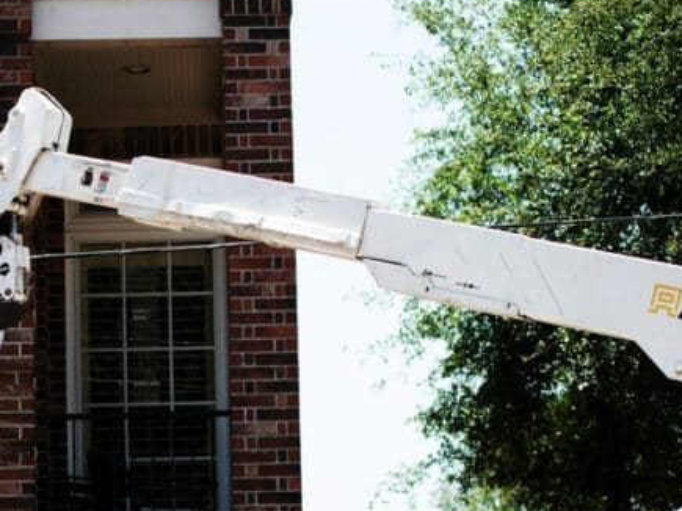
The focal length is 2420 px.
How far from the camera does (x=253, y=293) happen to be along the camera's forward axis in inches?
580

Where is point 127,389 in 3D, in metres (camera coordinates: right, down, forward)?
(-1.51, 0.95, 17.15)

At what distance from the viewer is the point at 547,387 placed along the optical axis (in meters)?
19.2

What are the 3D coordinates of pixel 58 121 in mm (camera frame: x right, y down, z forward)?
(-1186, -565, 10152)

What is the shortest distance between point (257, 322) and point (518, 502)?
6787 millimetres

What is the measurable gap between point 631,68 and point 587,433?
2.86 meters

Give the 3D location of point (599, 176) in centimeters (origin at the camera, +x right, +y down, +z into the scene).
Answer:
(196, -60, 1856)

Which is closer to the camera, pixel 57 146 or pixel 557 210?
pixel 57 146

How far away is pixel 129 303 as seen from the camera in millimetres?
17359

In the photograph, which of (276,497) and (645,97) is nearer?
(276,497)

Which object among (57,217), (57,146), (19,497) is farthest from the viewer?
(57,217)

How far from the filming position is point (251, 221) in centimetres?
1001

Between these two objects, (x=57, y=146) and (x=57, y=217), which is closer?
(x=57, y=146)

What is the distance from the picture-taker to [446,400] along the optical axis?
64.5ft

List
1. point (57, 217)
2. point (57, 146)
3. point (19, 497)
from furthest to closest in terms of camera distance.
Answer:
point (57, 217) > point (19, 497) > point (57, 146)

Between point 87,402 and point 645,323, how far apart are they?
806 centimetres

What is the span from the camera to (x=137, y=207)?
397 inches

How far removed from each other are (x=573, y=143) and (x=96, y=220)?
3.87 m

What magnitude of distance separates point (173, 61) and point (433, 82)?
17.0 ft

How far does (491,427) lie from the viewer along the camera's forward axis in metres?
19.3

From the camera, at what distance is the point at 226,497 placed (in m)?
16.3

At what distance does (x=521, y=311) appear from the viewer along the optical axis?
9.90 metres

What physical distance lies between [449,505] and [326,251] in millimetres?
22941
